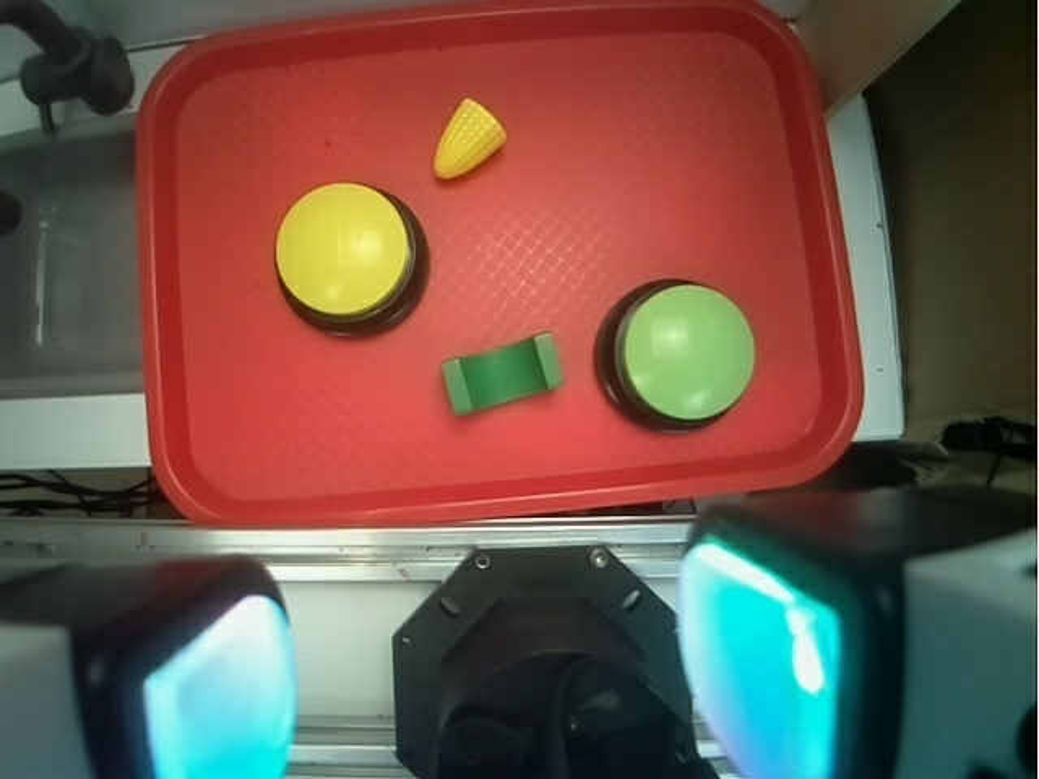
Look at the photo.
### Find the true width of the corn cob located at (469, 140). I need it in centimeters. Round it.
3

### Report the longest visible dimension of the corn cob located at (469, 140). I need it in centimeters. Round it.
4

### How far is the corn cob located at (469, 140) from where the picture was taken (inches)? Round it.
12

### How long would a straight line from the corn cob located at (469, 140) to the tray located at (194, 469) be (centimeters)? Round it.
24

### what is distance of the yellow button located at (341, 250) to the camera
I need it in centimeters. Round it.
28

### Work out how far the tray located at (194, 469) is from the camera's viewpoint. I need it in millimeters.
295

